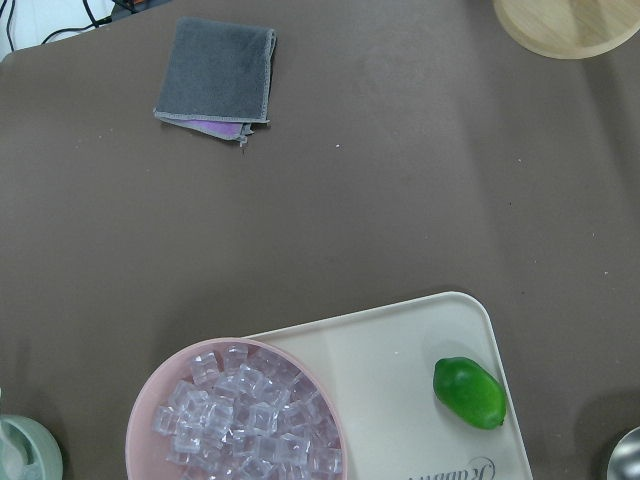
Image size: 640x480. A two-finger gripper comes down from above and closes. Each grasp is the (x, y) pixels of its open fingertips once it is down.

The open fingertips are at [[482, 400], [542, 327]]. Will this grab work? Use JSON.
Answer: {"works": false, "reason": "finger_hits_object"}

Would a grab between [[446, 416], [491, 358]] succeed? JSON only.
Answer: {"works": true}

